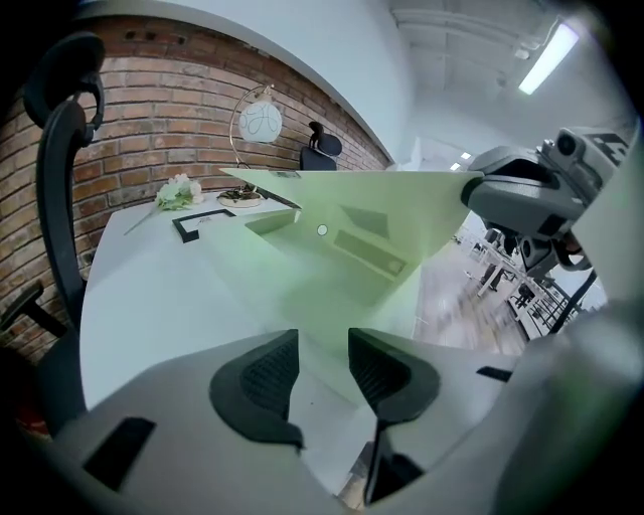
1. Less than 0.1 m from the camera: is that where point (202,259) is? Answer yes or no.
no
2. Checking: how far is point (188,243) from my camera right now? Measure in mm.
240 mm
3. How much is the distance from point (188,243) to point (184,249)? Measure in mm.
21 mm
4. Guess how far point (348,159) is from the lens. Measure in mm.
1347 mm
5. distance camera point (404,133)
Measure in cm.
190.2 cm
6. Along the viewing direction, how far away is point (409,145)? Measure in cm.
205.1 cm
